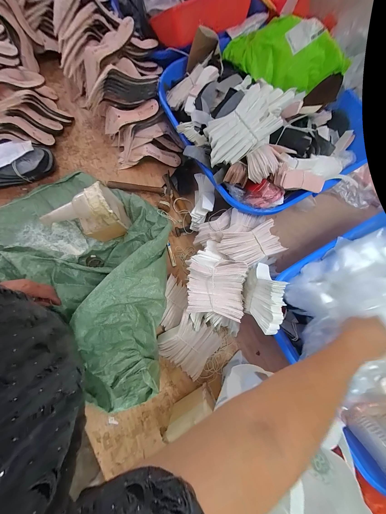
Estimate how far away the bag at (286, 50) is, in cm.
55.3
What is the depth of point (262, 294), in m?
0.384
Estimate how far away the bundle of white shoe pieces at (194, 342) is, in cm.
51.3
